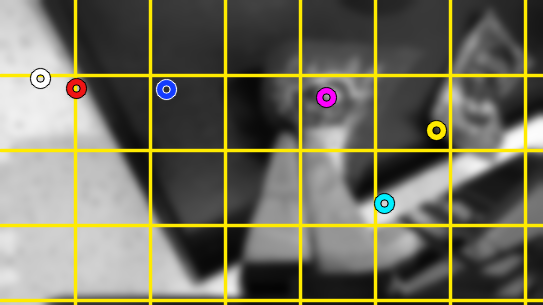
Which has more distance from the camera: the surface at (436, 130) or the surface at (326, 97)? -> surface at (436, 130)
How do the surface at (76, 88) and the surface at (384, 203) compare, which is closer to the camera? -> surface at (76, 88)
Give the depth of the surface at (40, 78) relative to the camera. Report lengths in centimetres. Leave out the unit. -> 10.7
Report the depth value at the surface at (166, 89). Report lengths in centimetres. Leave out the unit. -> 12.5
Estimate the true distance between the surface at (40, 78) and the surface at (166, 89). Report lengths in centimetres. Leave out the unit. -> 4.7
